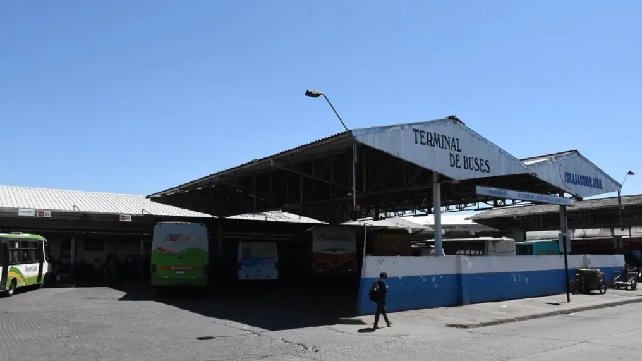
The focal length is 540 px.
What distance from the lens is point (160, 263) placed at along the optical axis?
74.5 ft

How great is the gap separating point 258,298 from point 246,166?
545 cm

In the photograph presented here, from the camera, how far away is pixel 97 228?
3317 cm

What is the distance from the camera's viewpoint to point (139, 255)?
3340cm

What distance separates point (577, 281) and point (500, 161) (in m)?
8.37

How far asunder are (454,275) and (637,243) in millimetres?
40888

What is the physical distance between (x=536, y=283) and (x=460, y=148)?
25.3 feet

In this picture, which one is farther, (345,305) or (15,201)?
(15,201)

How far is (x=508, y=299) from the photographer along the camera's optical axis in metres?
21.6

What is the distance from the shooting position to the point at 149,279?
108 ft

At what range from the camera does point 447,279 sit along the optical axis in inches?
751

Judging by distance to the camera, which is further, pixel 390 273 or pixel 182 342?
pixel 390 273

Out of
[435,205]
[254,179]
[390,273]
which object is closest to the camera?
[390,273]

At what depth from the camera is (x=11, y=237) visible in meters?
22.1

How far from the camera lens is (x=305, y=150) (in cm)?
1958

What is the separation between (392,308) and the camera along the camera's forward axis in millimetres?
17052

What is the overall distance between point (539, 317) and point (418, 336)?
6.21 meters

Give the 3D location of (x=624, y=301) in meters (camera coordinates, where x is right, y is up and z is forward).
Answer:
(12.38, -4.95, 22.13)

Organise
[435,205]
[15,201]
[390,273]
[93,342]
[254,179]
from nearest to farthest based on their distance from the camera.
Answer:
[93,342] < [390,273] < [435,205] < [254,179] < [15,201]

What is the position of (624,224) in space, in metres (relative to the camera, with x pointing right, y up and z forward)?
(25.29, -3.63, 45.19)

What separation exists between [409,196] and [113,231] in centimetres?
1852

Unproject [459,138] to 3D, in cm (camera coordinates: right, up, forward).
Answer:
(512, 157, 2011)

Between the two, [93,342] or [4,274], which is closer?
[93,342]
